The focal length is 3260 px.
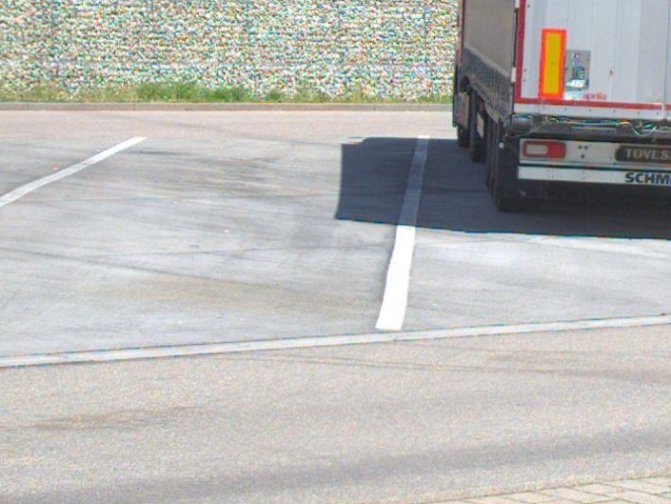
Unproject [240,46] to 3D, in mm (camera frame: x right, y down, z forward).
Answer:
(-1538, -3286, 52590)

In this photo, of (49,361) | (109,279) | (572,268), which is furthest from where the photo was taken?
(572,268)

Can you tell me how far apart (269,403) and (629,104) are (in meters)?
12.1

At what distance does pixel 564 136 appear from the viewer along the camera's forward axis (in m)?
28.5

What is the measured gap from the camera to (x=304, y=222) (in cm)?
2694

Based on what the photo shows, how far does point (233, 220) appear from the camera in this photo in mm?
26720

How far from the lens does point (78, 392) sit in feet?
50.1

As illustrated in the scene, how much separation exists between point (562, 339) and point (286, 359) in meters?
2.18

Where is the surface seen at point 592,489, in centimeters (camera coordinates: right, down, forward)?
(82, 75, 1044)

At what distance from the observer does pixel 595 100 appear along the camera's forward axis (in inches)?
1048

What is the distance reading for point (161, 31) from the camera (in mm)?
51464

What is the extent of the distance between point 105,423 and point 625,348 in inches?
189

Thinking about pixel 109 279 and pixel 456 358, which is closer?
pixel 456 358

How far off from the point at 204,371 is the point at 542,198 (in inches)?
522

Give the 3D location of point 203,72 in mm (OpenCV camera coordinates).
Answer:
(-2098, -2831, 51884)

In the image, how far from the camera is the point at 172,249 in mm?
23837

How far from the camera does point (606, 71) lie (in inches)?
1045

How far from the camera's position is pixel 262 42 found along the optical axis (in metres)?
52.9

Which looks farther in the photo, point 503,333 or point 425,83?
point 425,83

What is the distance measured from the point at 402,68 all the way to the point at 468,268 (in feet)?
104

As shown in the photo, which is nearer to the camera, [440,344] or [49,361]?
[49,361]

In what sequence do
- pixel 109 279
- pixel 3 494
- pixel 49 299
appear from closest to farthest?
pixel 3 494, pixel 49 299, pixel 109 279

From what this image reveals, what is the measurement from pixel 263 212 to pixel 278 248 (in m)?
3.71
